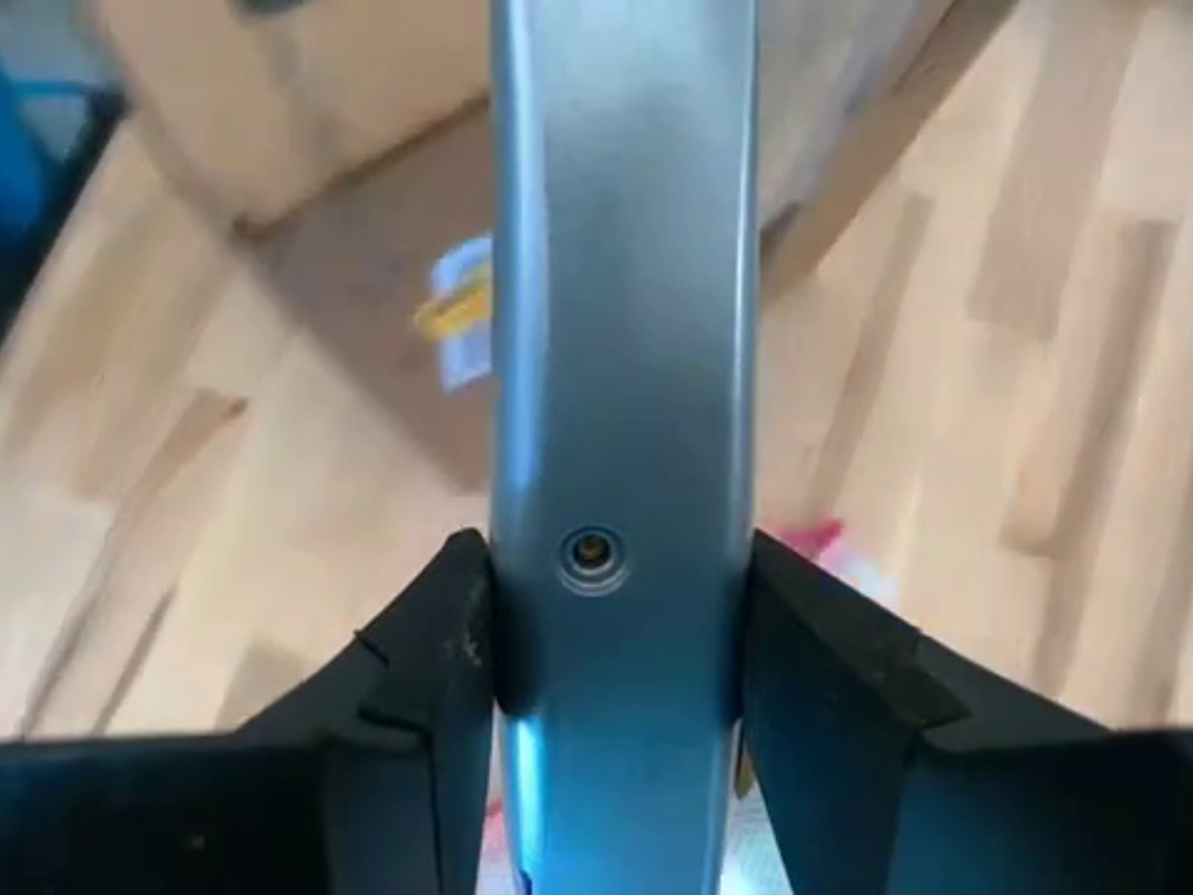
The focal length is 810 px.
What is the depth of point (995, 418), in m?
0.38
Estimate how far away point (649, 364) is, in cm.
8.7
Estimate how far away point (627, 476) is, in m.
0.09
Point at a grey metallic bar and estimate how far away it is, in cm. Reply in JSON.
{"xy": [622, 73], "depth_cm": 8.0}
